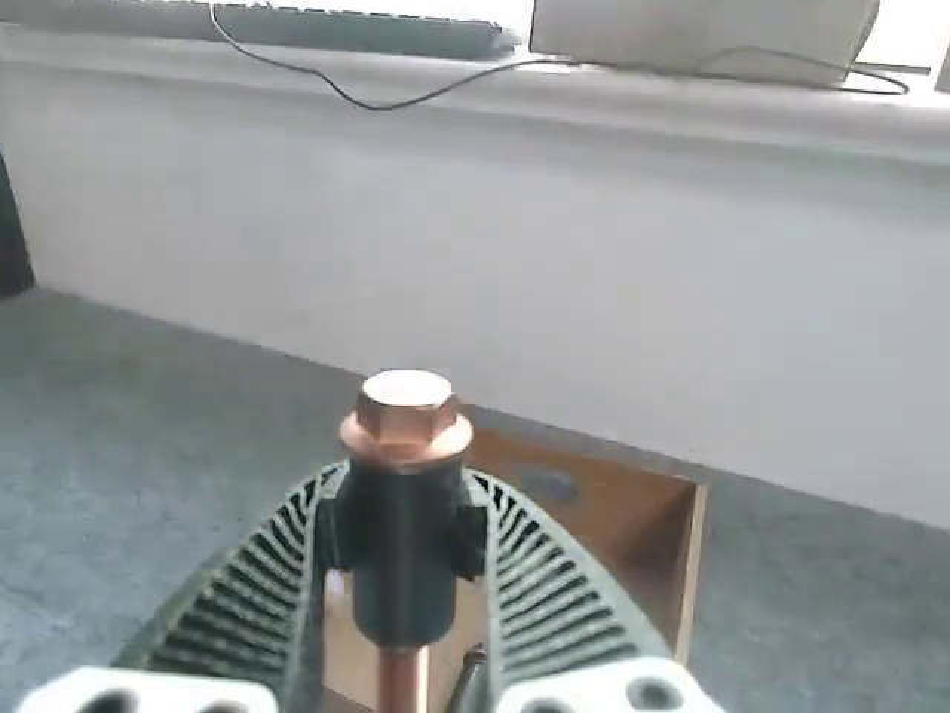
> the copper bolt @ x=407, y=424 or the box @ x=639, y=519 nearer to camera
The copper bolt.
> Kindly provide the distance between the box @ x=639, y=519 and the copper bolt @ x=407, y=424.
32.6 cm.
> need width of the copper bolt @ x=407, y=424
2.0 cm.
